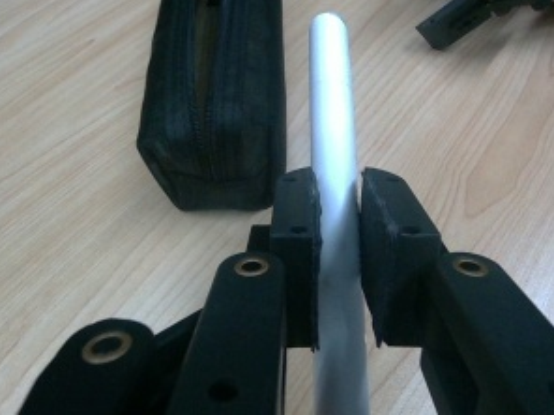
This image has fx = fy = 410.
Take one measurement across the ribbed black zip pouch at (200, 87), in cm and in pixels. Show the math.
Physical size ≈ 6.0 cm
Opposite edges: (146, 87), (283, 87)
Size in the image = 283 − 146 = 137 px
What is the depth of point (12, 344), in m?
0.178
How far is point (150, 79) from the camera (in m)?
0.180
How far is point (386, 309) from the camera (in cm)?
8.1
